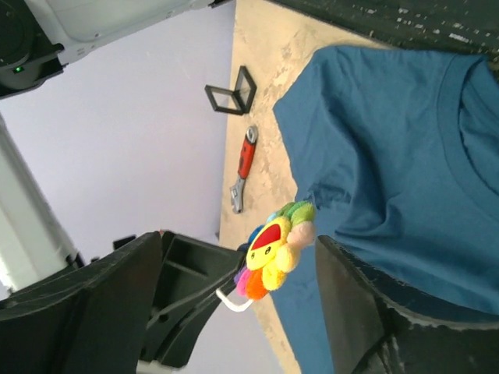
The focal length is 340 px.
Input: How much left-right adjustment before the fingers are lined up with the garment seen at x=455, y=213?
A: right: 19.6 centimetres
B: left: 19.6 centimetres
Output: A
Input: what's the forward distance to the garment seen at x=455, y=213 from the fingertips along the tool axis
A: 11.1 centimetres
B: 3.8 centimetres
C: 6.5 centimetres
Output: A
